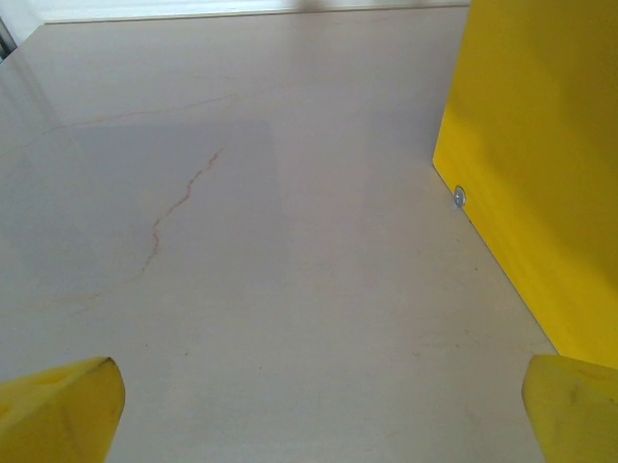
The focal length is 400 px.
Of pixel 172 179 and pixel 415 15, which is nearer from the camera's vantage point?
pixel 172 179

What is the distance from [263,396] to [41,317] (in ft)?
0.35

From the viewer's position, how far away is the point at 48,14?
39.8 cm

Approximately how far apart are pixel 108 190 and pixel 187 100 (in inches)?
3.93

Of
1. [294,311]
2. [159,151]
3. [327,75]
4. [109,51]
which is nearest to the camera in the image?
[294,311]

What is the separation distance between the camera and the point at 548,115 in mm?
141

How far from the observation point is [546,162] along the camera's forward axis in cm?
14.6

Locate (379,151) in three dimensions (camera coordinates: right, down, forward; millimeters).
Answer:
(43, -50, 247)

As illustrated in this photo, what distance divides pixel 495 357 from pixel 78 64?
1.246 feet

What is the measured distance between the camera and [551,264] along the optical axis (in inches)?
6.03

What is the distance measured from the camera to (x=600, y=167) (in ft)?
0.41

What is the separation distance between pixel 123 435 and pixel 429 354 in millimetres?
119

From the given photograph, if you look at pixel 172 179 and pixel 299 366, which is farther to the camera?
pixel 172 179

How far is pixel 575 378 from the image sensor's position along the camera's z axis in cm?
7.5

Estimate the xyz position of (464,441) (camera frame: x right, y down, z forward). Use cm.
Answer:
(5.5, 7.4, 14.0)

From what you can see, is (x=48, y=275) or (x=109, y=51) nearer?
(x=48, y=275)

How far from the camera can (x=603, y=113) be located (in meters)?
0.12

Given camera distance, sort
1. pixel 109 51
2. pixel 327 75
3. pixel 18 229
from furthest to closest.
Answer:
pixel 109 51 > pixel 327 75 > pixel 18 229

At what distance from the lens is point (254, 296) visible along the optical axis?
0.18 meters

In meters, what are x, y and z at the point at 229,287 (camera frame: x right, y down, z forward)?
(-0.037, 0.026, 0.186)

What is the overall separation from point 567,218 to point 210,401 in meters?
0.15

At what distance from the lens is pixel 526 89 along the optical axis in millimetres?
149

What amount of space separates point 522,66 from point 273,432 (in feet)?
0.54
